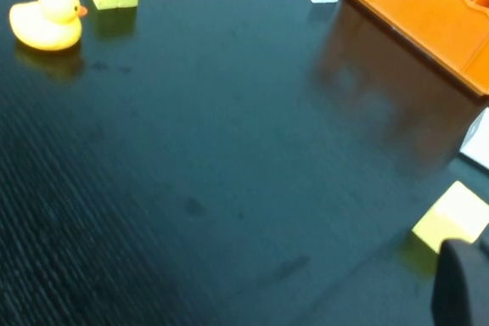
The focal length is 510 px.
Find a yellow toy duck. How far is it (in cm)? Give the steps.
Position in the image: (46, 24)
Endpoints: (19, 39), (80, 4)
Span in pixels = sqrt((80 - 19)^2 + (39 - 4)^2) = 70 px
Actual span ≈ 5.0 cm
Depth = focal length * actual span / span in pixels = 510 * 5.0 / 70 = 36.4 cm
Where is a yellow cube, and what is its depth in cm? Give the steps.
Position in the image: (459, 215)
Endpoints: (432, 248), (477, 196)
Span in pixels = sqrt((477 - 432)^2 + (248 - 196)^2) = 69 px
Actual span ≈ 4.9 cm
Depth = focal length * actual span / span in pixels = 510 * 4.9 / 69 = 36.2 cm
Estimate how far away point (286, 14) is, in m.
0.497
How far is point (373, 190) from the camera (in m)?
0.393
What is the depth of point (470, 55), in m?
0.496
